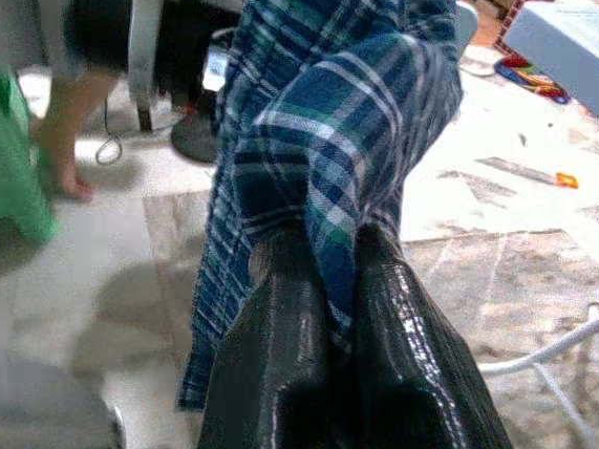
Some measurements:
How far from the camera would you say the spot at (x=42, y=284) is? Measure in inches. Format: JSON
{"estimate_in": 38.0}

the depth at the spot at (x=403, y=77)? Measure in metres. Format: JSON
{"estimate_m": 0.089}

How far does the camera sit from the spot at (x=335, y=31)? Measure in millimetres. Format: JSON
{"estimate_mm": 105}

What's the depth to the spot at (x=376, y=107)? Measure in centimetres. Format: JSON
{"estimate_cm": 8.3}

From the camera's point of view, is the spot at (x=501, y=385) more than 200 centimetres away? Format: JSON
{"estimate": false}

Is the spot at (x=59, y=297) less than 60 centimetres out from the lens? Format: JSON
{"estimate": false}

